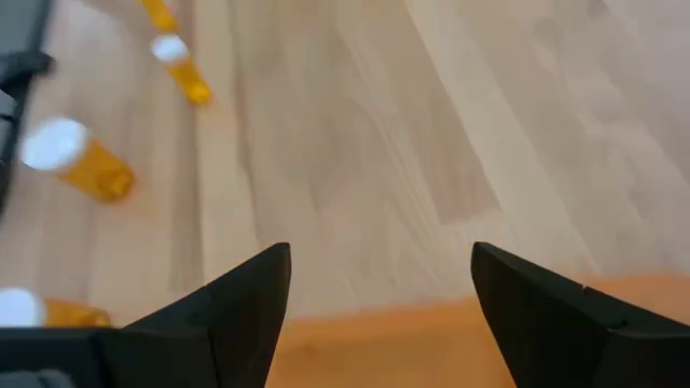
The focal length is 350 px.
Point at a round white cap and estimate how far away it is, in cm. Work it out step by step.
Position in the image: (168, 49)
Edges: (152, 50), (184, 45)
Size in the image = sqrt((184 - 152)^2 + (50 - 45)^2) = 32 px
Real size: about 2.8 cm
Depth = focal length * real size / size in the image = 350 * 2.8 / 32 = 30.6 cm
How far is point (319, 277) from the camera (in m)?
0.257
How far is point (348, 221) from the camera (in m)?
0.274
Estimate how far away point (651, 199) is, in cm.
25.6
